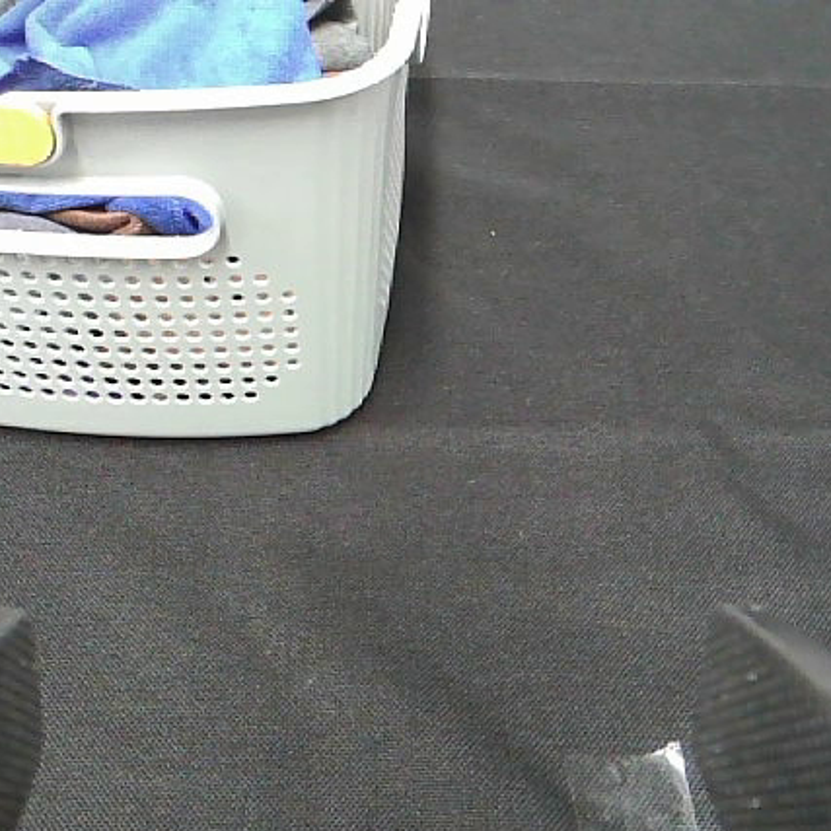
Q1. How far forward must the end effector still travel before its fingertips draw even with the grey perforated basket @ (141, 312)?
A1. Something like 288 mm.

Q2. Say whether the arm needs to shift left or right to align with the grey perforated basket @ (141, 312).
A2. I'm going with left.

